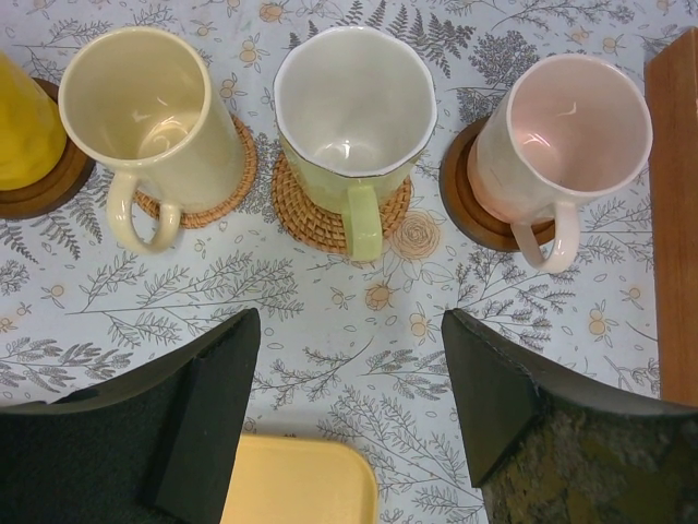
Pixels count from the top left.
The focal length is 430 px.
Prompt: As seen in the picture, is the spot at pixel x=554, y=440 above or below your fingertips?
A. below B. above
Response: A

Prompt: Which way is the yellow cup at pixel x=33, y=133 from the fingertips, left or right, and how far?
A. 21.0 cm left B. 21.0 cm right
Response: A

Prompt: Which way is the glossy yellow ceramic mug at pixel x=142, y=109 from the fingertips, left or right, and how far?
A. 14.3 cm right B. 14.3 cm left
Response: B

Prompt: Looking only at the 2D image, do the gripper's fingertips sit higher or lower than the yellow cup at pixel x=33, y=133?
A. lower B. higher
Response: A

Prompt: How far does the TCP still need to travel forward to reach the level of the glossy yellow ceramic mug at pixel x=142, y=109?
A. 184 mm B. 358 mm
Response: A

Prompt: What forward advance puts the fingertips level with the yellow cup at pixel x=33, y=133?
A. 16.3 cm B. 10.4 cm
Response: A

